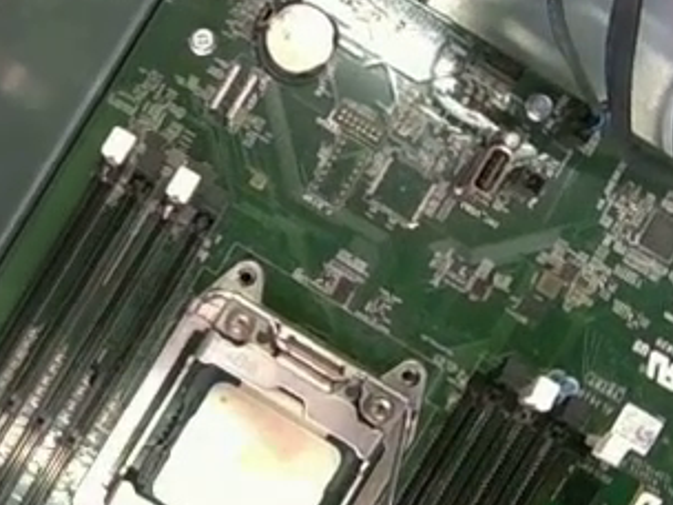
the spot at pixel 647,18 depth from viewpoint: 290 millimetres
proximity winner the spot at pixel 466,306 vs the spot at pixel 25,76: the spot at pixel 25,76
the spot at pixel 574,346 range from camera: 272 millimetres
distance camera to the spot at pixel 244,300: 251 millimetres
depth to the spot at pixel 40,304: 243 millimetres
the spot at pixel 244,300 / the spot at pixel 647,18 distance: 155 millimetres
